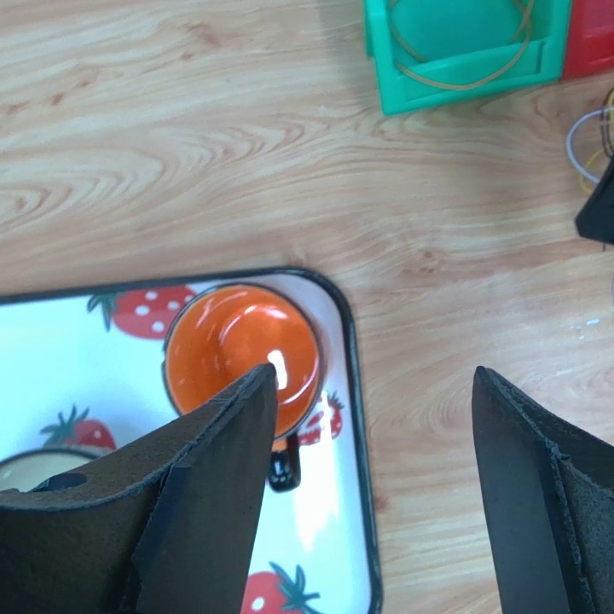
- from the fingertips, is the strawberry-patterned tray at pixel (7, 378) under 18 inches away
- Yes
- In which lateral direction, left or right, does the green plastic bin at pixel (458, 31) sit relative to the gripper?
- Right, that's it.
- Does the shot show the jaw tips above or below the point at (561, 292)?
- In the shot, the jaw tips are below the point at (561, 292).
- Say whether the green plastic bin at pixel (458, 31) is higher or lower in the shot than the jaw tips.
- The green plastic bin at pixel (458, 31) is higher in the shot.
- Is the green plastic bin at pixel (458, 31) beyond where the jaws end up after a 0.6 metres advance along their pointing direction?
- No
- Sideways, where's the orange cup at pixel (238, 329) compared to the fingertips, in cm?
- Should be 8 centimetres left.
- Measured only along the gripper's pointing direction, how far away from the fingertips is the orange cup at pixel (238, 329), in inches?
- Close to 4 inches.
